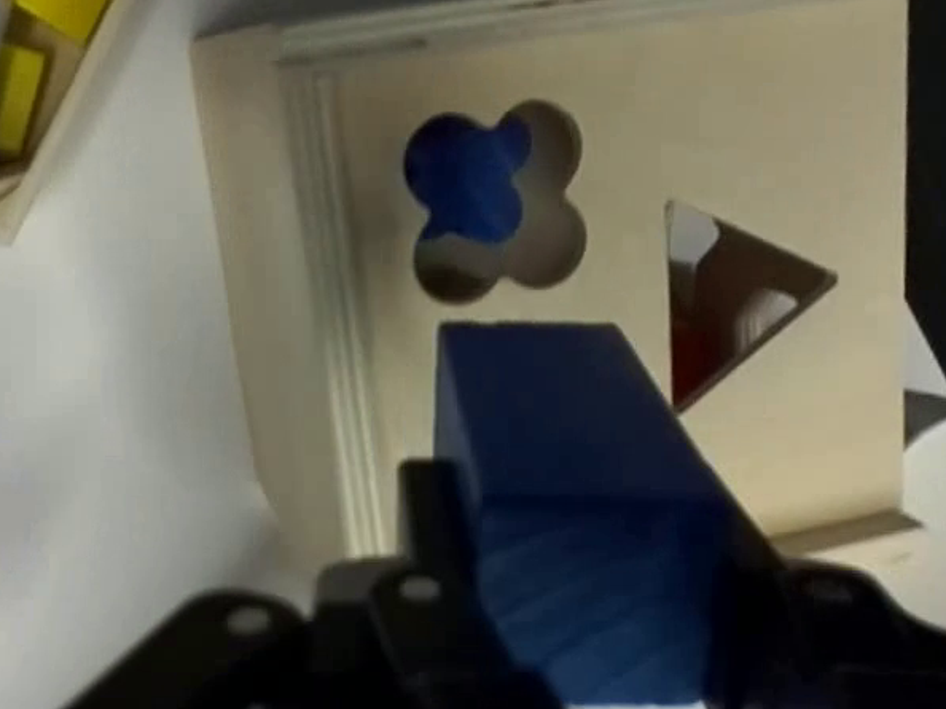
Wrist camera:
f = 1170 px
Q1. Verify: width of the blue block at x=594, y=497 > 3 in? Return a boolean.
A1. False

